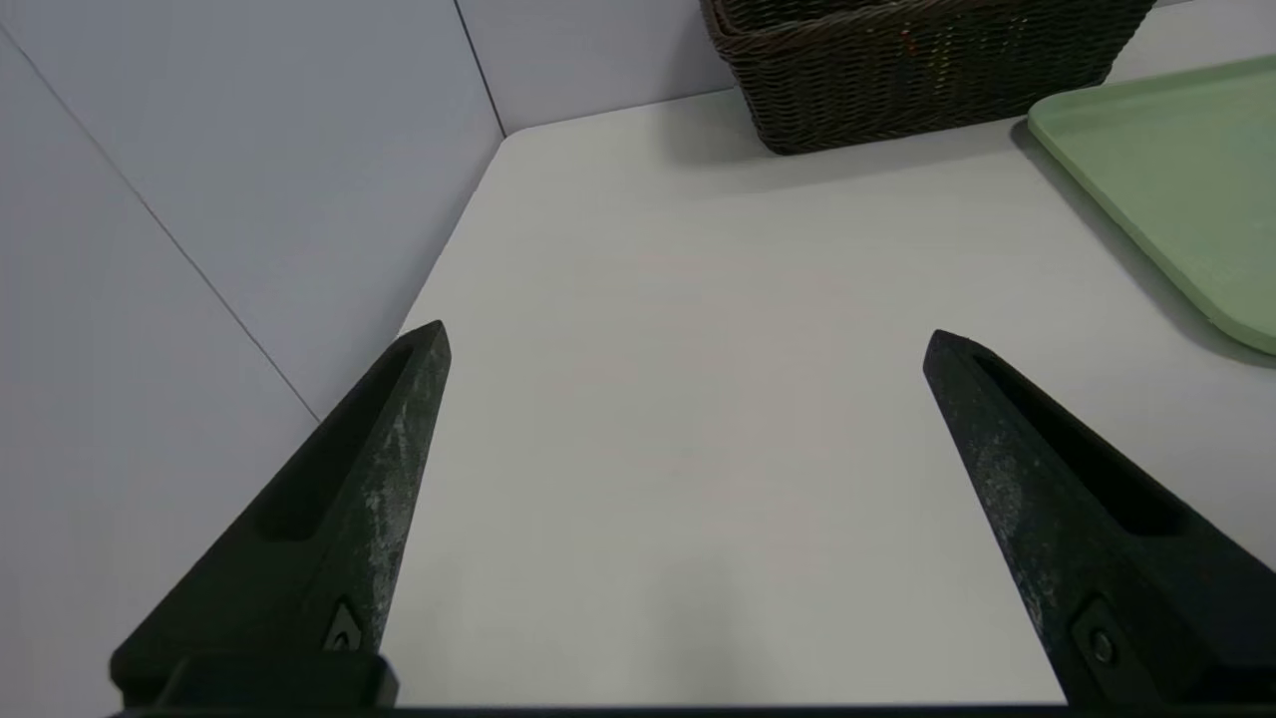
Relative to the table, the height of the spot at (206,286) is 102 mm.
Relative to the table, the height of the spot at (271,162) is 125 mm.
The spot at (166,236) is 130 mm above the table.
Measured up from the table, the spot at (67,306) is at 134 mm.
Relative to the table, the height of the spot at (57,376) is 118 mm.
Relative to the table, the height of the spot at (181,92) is 173 mm.
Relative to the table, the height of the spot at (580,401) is 0 mm.
